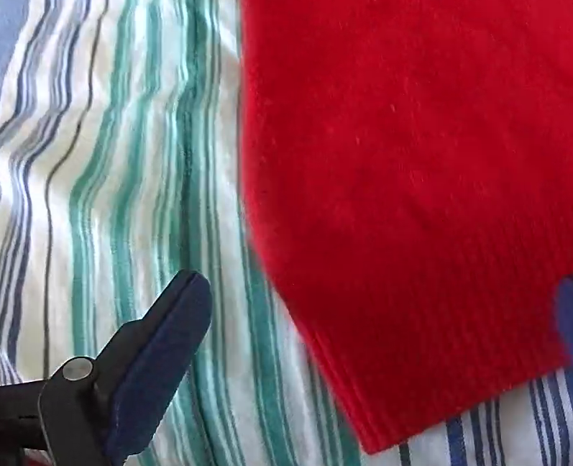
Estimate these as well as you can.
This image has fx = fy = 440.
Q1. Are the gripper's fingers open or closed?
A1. Open

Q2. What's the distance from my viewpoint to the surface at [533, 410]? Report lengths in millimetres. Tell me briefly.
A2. From the lens, the surface at [533, 410] is about 109 millimetres away.

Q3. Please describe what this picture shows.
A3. A red knitted garment with a ribbed edge lies on white fabric with green and blue stripes, with the black and blue fingers of a gripper visible at the sides.

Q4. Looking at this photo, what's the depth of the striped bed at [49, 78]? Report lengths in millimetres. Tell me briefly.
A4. The striped bed at [49, 78] sits 204 millimetres from the camera.

